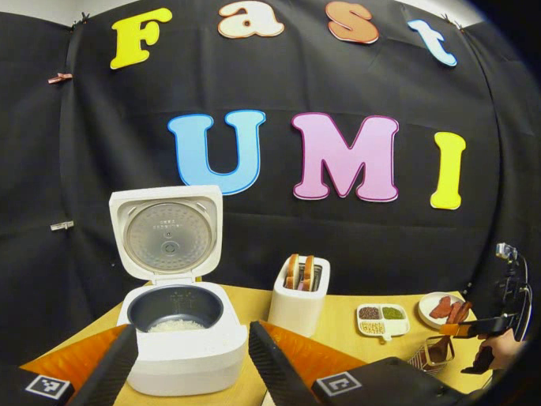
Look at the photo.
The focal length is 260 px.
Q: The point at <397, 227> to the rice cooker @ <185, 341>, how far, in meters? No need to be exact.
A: about 0.75m
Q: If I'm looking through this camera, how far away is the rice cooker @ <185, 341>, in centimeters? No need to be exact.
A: about 31cm
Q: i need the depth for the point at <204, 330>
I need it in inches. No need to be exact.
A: about 14in
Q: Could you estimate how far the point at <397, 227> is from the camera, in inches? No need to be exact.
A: about 31in
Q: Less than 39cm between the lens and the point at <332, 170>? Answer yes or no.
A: no
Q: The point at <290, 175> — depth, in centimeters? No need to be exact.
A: about 78cm
